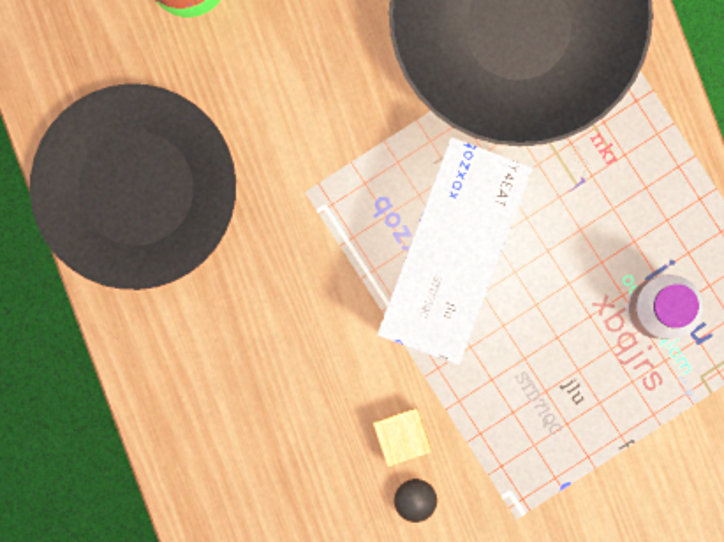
For this image, determine the depth of the ball at <414, 500>.
=> From where the picture was taken, the ball at <414, 500> is about 1.40 meters away.
From this vantage point, how far off is the plate at <132, 187>?
=> Relative to the camera, the plate at <132, 187> sits at a depth of 1.44 meters.
How far is the spot at <490, 159> from me, looking through this camera?
=> In camera coordinates, the spot at <490, 159> has a depth of 1.35 meters.
Find the real distance, not the image one, between the bowl at <520, 20> and the ball at <414, 500>.
=> distance from the bowl at <520, 20> to the ball at <414, 500> is roughly 0.37 meters
Need to know if the spot at <490, 243> is further from the camera than the spot at <32, 273>. Reply YES or NO.
=> NO.
